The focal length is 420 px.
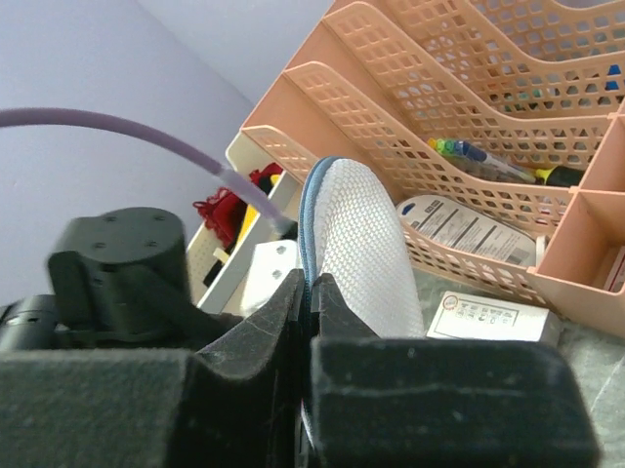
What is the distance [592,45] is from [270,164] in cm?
47.7

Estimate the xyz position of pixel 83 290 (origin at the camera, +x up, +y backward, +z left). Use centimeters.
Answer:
(-3.0, -23.3, 12.4)

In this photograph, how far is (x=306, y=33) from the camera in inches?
28.91

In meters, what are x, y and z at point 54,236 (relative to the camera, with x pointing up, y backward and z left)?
(-0.004, -0.696, 0.417)

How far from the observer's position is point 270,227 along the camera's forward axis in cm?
49.1

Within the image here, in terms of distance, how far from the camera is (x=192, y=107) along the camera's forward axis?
871mm

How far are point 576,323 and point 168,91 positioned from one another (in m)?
0.79

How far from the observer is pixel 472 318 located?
406mm

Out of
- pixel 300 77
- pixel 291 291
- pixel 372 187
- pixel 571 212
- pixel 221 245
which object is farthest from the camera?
pixel 221 245

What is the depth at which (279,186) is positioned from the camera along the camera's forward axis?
0.50 meters

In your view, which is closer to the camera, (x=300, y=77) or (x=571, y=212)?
(x=571, y=212)

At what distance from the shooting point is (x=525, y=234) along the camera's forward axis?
0.44 metres

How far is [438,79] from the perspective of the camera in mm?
445

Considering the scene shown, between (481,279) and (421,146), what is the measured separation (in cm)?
15.0

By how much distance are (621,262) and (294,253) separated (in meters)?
0.30

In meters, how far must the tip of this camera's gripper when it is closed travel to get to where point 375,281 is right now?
0.05

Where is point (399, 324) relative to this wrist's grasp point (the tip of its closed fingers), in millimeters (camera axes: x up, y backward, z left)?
(-23, -43, -40)

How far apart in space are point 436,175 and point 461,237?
74 millimetres

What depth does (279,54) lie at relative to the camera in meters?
0.79

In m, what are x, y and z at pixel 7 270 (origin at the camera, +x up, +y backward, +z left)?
(-0.055, -0.654, 0.462)

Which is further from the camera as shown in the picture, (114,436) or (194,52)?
(194,52)

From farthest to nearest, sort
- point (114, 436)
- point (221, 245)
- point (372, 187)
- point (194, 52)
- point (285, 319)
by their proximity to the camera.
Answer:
point (194, 52), point (221, 245), point (372, 187), point (285, 319), point (114, 436)

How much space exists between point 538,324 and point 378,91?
318 mm

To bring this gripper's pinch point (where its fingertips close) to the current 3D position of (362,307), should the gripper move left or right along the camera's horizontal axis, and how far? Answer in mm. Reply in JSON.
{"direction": "right", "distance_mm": 21}

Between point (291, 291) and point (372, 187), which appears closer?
point (291, 291)

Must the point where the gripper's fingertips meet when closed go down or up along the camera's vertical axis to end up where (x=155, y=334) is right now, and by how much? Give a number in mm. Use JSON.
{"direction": "down", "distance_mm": 40}

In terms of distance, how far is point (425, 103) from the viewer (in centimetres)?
49.1
